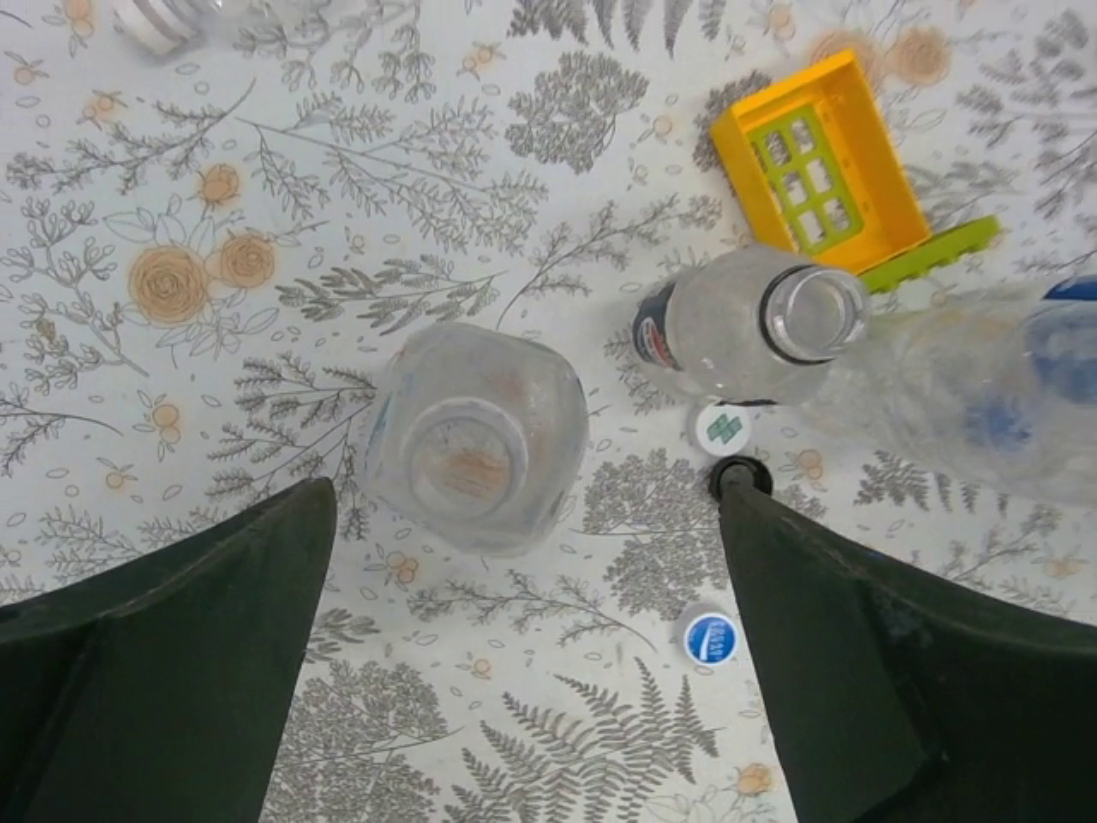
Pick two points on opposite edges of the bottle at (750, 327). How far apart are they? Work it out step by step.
Physical size ≈ 5.5 cm
Opposite edges: (750, 246), (750, 403)
Size in the image = 403 − 246 = 157 px
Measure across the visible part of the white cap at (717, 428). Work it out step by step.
Physical size ≈ 3.1 cm
Opposite edges: (691, 422), (749, 436)
Size in the image = √((749 − 691)² + (436 − 422)²) = 60 px
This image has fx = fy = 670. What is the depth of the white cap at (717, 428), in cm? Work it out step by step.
Depth = focal length × physical size ÷ size in the image = 670 × 3.1 ÷ 60 = 34.6 cm
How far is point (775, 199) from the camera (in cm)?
34.3
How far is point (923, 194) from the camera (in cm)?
34.6
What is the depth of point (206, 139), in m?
0.331
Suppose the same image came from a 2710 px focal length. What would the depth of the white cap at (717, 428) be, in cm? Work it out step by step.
Depth = focal length × physical size ÷ size in the image = 2710 × 3.1 ÷ 60 = 140.0 cm
